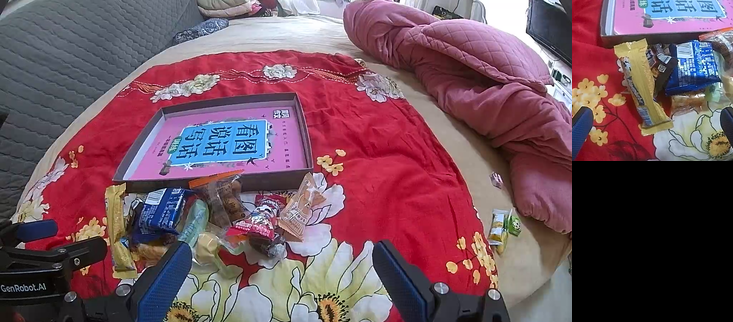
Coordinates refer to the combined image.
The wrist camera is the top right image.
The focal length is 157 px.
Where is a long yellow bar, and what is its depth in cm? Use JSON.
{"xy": [644, 85], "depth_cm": 17.2}
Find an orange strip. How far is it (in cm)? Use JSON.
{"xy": [725, 42], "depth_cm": 21.5}
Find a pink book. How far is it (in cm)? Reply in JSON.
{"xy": [681, 4], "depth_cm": 30.2}
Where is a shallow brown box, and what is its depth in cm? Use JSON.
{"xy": [607, 2], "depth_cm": 27.1}
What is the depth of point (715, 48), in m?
0.221
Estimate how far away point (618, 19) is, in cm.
27.0
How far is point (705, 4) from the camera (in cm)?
31.1
